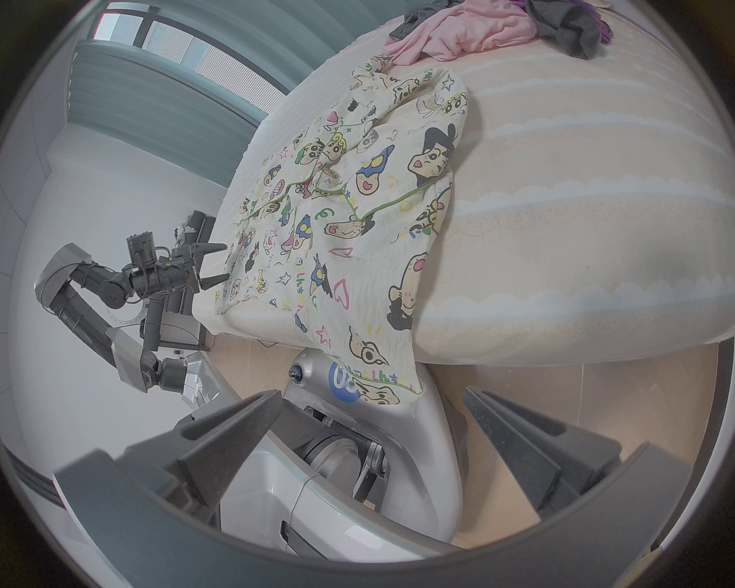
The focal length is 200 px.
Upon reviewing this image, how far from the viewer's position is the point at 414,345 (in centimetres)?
15.5

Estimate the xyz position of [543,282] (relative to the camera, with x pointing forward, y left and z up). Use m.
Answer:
(0.097, -0.109, 0.007)

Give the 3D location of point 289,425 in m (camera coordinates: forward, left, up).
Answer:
(0.276, 0.127, -0.215)

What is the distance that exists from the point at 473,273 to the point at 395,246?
0.195ft

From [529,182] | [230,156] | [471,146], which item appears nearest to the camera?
[529,182]

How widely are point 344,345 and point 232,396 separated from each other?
25.2 centimetres

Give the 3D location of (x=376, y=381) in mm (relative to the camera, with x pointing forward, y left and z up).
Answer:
(176, -9, -81)

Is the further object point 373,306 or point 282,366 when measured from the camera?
point 282,366

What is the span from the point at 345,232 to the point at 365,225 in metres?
0.025

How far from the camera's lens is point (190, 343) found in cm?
182.9

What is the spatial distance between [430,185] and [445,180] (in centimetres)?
1.4

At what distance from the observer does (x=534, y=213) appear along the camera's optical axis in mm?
104

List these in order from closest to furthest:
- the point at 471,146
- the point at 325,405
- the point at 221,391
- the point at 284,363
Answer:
the point at 471,146 → the point at 221,391 → the point at 325,405 → the point at 284,363

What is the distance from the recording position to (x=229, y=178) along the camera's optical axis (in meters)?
1.803

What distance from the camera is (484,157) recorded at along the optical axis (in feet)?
0.430

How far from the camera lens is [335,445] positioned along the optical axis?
0.245 metres

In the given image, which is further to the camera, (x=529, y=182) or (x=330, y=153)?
(x=330, y=153)

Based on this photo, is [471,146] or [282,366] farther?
[282,366]

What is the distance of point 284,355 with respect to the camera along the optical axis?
931 mm

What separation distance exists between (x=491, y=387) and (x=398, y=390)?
402 mm

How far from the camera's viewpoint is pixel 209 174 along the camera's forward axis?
1.677 m

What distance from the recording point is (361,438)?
38.9 cm

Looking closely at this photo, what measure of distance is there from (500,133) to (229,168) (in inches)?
100.86
